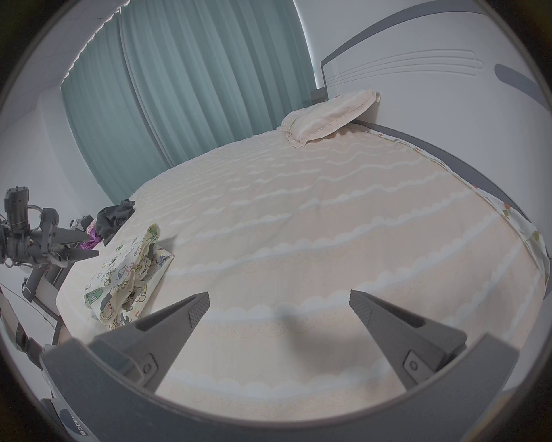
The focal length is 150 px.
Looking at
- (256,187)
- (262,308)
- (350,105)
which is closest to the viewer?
(262,308)

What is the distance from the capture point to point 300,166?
38.6 cm

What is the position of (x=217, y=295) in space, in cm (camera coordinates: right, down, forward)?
(-7.4, 9.4, 17.2)

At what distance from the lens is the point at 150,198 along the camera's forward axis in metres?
0.661

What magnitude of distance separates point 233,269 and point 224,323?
0.072 m

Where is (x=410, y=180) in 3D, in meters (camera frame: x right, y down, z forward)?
(0.266, -0.080, 0.227)

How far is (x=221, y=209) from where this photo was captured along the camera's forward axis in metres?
0.326

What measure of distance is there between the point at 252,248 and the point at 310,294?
108 millimetres

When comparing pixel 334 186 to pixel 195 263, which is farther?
pixel 334 186

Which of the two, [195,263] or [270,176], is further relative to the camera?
[270,176]

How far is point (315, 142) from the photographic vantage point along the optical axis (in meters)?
0.524

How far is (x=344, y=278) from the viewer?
0.147 metres

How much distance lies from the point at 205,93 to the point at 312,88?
40.34 inches

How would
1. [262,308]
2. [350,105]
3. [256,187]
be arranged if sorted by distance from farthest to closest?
[350,105] > [256,187] > [262,308]

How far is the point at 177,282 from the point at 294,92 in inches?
66.56

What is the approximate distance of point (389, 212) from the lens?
0.626ft

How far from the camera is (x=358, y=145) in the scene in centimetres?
40.8

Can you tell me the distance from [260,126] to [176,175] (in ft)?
3.034

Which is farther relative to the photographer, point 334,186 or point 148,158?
point 148,158

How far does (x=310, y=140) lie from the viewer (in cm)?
54.7

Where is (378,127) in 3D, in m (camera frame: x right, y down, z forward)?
(0.437, -0.398, 0.490)

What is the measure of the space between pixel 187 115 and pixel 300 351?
5.992ft

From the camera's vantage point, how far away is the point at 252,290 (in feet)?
0.544
